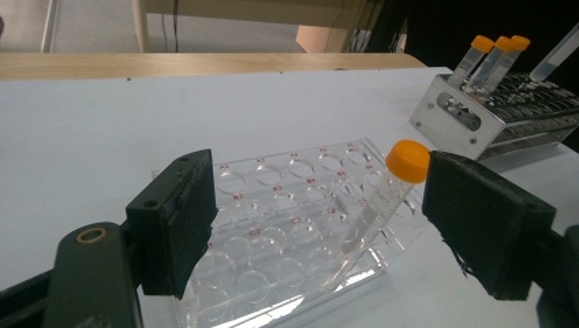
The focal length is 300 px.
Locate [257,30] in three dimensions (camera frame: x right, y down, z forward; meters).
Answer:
(-0.254, -1.067, 2.368)

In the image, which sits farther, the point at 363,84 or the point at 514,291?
the point at 363,84

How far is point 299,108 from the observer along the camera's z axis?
0.375 m

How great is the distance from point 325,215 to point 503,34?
1222 mm

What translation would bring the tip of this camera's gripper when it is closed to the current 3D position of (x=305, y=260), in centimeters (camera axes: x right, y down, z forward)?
(-0.2, 4.6, 3.6)

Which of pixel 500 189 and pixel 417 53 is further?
pixel 417 53

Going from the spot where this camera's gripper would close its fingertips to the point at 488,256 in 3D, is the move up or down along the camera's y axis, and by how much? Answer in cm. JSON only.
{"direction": "down", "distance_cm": 2.1}

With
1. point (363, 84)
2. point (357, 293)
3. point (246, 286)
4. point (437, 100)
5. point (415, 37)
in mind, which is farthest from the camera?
point (415, 37)

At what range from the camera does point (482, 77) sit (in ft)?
1.254

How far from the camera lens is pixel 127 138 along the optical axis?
271mm

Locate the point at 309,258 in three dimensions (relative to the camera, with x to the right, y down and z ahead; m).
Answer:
(0.010, 0.048, 0.150)

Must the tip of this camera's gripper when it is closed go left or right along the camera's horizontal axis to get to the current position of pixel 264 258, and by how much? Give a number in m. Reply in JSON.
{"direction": "left", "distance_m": 0.022}

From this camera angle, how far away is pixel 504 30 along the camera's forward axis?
101.7cm

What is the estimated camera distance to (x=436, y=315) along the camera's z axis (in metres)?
0.217

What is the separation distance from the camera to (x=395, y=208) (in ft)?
0.519

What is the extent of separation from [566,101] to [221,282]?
0.512m

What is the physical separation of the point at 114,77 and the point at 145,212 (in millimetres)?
377

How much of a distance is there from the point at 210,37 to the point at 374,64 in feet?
5.888

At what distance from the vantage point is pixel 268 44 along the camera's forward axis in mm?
2222

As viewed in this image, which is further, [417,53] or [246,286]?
[417,53]

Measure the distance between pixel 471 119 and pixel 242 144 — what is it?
0.262 m

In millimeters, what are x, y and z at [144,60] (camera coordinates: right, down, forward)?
(-202, -144, 410)

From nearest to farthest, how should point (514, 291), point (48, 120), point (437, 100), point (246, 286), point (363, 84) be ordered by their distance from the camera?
point (514, 291) → point (246, 286) → point (48, 120) → point (437, 100) → point (363, 84)

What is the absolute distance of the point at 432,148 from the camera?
380 mm

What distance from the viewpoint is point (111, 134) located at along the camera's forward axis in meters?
0.270

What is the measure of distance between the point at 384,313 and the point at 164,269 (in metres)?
0.189

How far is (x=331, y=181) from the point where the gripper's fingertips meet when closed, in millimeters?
82
